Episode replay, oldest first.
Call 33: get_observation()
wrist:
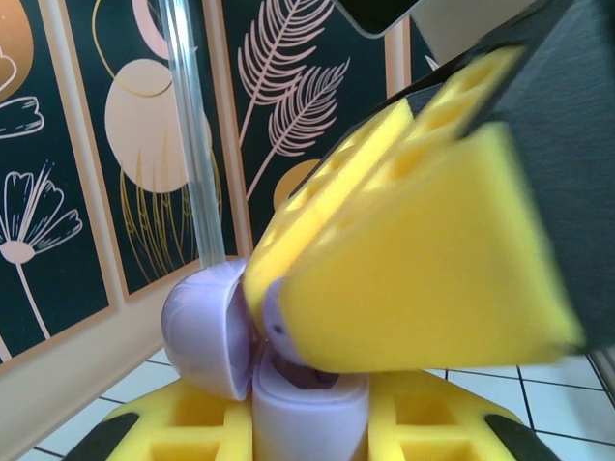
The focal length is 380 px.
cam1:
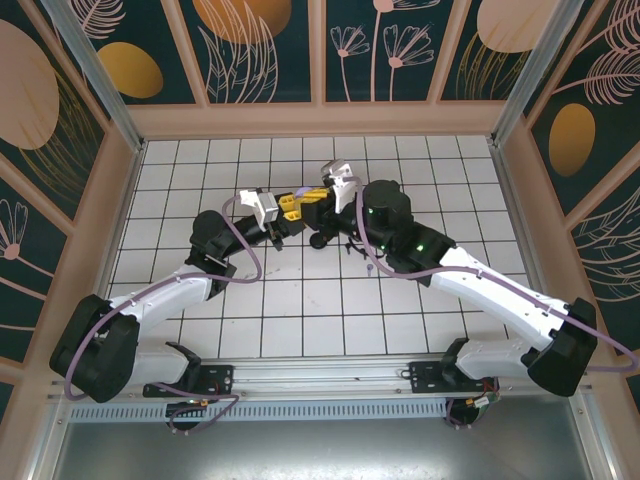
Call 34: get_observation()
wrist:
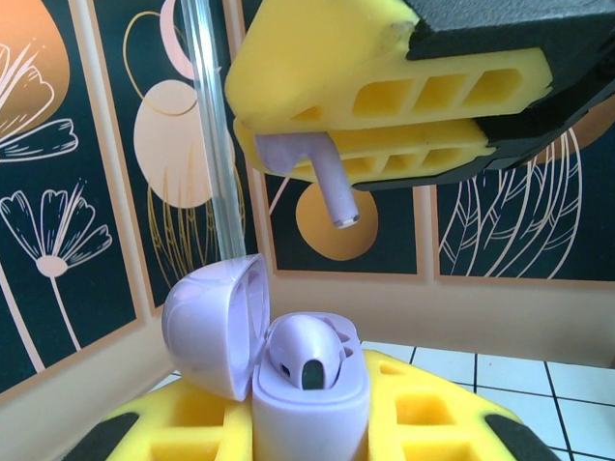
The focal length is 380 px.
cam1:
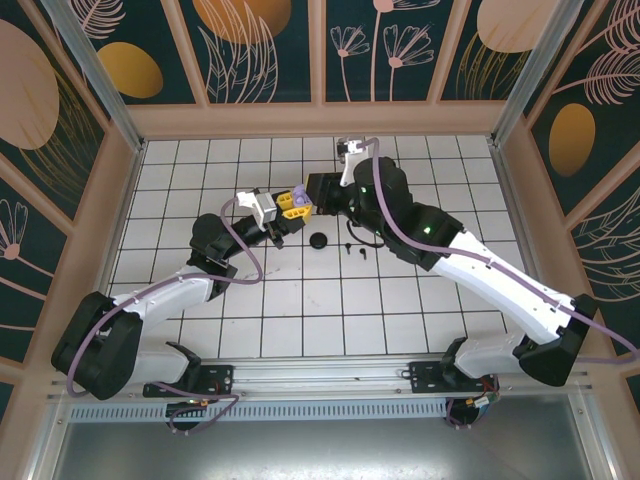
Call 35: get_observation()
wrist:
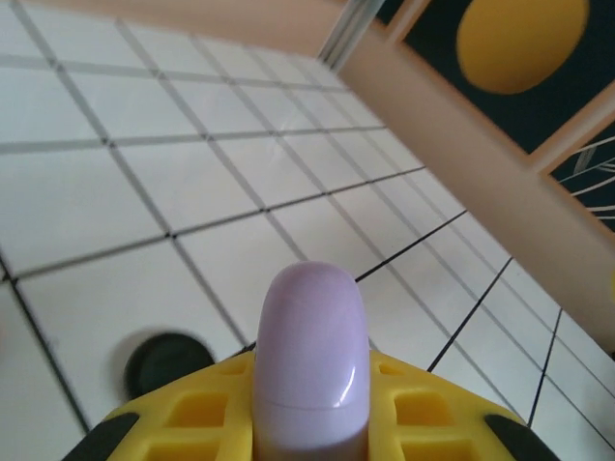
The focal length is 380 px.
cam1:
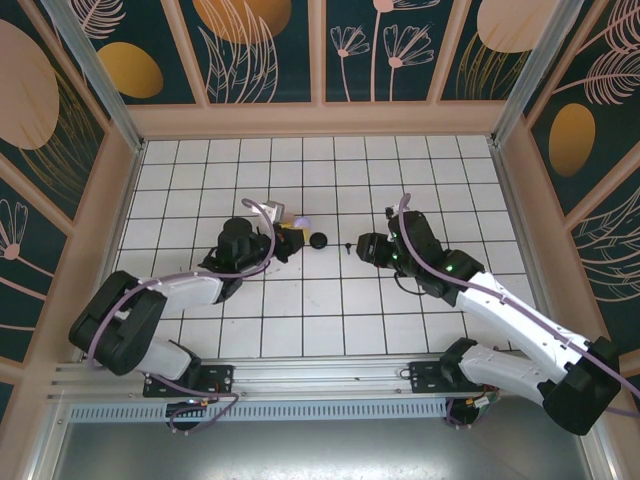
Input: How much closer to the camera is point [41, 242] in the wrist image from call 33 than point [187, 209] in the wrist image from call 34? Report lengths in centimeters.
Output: 24.2
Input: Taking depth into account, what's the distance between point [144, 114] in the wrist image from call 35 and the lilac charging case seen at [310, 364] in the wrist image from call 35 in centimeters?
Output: 35.5
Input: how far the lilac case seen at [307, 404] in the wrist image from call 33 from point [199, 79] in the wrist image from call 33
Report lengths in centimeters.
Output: 83.7
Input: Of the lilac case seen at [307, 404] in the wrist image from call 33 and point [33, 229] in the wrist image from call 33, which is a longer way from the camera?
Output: point [33, 229] in the wrist image from call 33
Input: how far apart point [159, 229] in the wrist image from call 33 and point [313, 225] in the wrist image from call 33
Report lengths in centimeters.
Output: 73.7
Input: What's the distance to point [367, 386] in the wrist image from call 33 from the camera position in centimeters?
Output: 6.7
